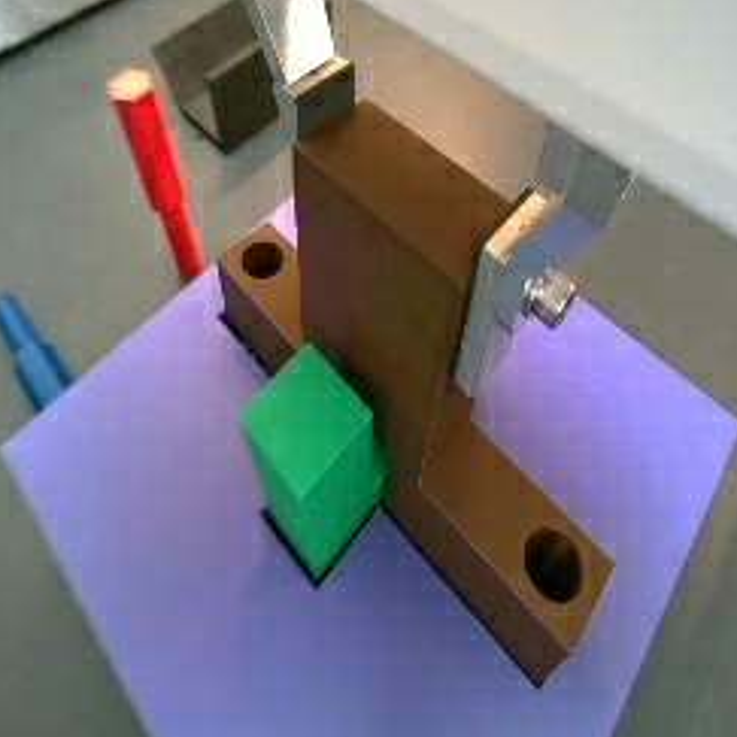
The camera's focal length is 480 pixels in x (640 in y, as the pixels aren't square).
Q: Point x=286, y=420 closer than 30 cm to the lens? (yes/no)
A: Yes.
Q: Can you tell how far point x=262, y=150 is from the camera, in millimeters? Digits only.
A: 374
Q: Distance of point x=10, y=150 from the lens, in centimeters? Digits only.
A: 37.4
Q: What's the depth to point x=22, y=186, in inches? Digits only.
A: 14.0
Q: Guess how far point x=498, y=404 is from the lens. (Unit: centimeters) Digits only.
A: 21.1
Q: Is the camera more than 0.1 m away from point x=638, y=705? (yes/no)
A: Yes.
